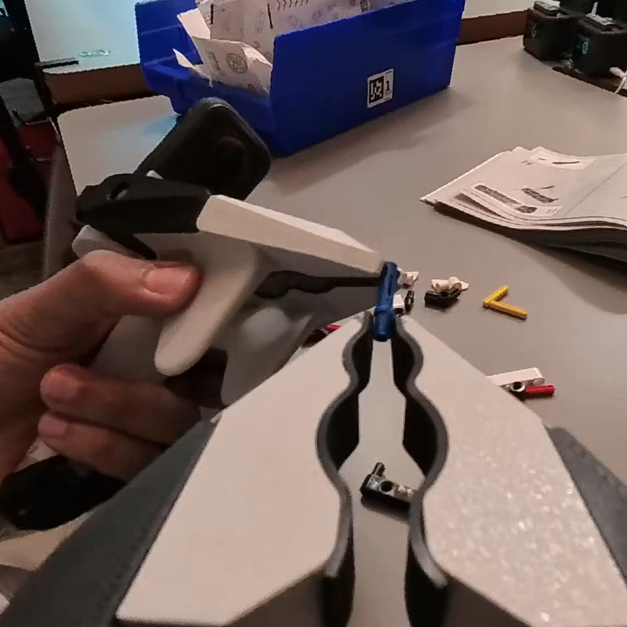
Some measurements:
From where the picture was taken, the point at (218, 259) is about 0.19 m away.
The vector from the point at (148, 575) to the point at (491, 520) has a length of 0.05 m.
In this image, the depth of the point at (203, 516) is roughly 0.08 m.
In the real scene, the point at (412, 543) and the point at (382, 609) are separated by 0.15 m, point to point.
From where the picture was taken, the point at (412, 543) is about 0.07 m away.
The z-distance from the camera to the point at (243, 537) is 0.07 m.
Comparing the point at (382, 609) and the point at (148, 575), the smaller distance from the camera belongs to the point at (148, 575).
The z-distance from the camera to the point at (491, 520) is 0.07 m.
